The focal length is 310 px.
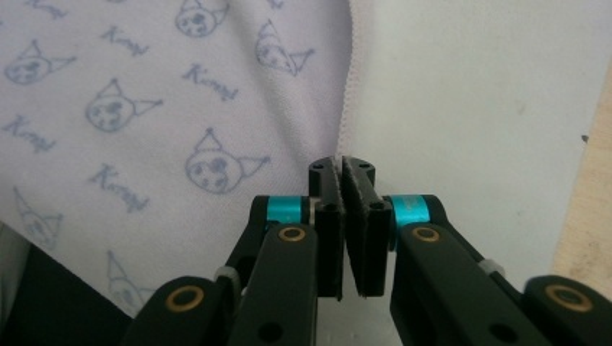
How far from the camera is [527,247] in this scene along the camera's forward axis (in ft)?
0.347

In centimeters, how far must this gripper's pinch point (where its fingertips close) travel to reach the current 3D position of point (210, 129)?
5.0

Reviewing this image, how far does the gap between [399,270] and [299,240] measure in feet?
0.078

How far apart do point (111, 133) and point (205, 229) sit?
56 millimetres

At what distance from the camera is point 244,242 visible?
0.073m

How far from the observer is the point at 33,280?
105 mm

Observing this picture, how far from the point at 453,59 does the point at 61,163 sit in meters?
0.161

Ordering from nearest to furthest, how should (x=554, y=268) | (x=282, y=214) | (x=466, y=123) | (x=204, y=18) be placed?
(x=282, y=214) → (x=554, y=268) → (x=466, y=123) → (x=204, y=18)

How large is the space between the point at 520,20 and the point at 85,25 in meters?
0.204

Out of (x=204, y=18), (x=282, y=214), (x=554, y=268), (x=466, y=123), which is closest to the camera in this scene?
(x=282, y=214)

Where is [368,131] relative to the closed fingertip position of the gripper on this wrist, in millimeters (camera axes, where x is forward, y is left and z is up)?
(0, -14, 21)

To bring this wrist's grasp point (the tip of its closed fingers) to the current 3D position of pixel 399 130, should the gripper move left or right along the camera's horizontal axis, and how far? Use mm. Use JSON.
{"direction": "right", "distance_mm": 28}

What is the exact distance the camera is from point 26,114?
0.124m

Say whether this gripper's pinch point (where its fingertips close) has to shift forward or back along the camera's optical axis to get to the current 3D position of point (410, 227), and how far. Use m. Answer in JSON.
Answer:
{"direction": "back", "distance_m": 0.041}

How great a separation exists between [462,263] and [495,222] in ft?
0.198

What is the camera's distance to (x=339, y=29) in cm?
13.3

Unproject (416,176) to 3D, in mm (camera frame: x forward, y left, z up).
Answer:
(118, -42, -2)

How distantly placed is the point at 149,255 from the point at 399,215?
3.07 inches

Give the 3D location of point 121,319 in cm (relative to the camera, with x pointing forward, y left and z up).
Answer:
(10.0, 5.9, -4.7)

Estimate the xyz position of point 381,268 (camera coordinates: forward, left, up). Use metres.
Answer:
(0.078, -0.019, -0.024)

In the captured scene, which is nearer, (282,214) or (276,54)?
(282,214)

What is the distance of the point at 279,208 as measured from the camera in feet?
0.269

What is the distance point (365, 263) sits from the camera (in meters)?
0.077

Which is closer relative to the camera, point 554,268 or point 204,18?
point 554,268

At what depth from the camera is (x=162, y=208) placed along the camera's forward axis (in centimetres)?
10.5

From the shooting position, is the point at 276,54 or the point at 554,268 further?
the point at 276,54

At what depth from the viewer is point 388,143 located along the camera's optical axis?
0.403 ft
